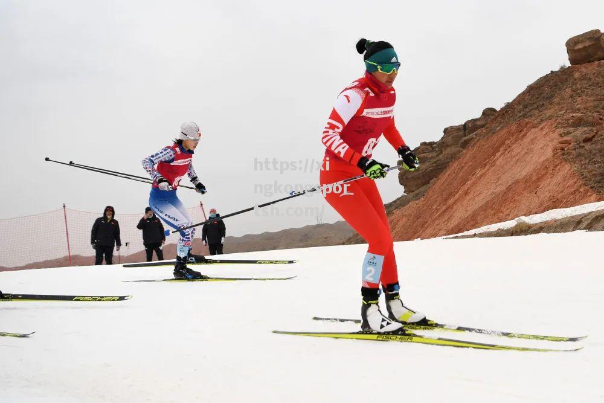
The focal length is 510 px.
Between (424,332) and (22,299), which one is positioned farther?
(22,299)

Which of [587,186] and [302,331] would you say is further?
[587,186]

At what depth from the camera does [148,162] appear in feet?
27.3

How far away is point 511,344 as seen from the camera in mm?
3574

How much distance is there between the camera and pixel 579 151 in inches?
896

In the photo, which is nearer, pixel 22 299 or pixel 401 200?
pixel 22 299

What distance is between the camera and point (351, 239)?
37562 mm

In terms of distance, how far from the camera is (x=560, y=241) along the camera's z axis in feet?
29.3

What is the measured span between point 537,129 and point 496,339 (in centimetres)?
2596

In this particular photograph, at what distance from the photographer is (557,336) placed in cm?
367

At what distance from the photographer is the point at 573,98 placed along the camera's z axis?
2714 centimetres

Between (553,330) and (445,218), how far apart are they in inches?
951

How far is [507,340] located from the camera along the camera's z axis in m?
3.68

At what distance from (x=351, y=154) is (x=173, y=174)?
5.21m

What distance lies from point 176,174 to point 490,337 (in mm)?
6177

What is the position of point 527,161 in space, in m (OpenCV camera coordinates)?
(11.05, -1.98, 25.12)

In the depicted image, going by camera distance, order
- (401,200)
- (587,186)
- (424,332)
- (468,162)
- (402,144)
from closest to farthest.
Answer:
(424,332) → (402,144) → (587,186) → (468,162) → (401,200)

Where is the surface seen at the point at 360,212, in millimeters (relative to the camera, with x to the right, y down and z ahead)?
(486, 96, 4277)

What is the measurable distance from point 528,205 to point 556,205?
1.39 m

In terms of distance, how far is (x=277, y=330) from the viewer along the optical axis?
4379 mm

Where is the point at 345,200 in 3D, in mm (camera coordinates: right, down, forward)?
(367, -10, 4359)

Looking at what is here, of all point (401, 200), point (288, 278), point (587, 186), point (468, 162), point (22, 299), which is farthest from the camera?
point (401, 200)

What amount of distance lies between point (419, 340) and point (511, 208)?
68.5 ft
